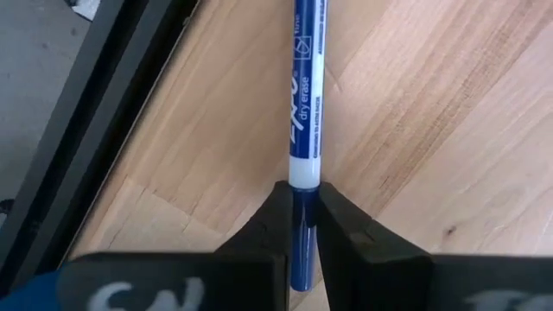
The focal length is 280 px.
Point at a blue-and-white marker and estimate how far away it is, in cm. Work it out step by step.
Pixel: (304, 103)
Endpoints: (289, 145), (321, 146)
Span in pixels = √((321 − 289)² + (146 − 145)²) = 32 px
True span ≈ 1.0 cm
Depth = focal length × true span ÷ span in pixels = 280 × 1.0 ÷ 32 = 8.8 cm
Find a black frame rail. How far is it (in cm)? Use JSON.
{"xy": [95, 130], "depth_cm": 9.8}
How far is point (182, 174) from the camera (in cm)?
10.7
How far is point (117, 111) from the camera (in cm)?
9.8
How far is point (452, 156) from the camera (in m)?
0.104
